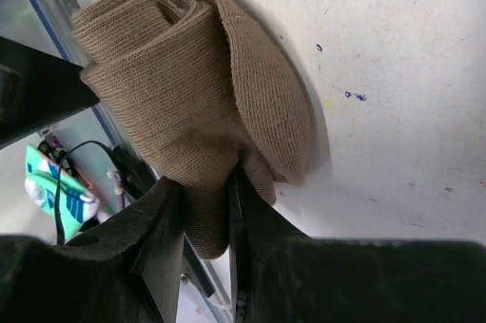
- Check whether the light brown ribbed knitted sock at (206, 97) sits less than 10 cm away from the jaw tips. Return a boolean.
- True
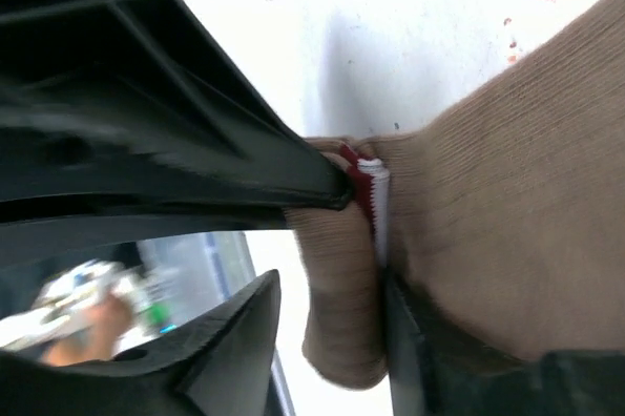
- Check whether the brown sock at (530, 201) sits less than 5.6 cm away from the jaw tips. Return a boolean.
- False
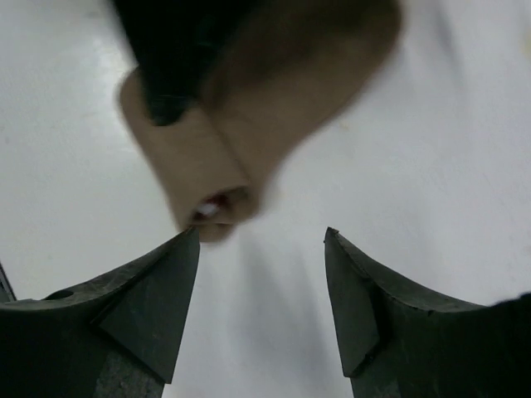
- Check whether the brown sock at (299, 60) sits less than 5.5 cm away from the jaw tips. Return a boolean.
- False
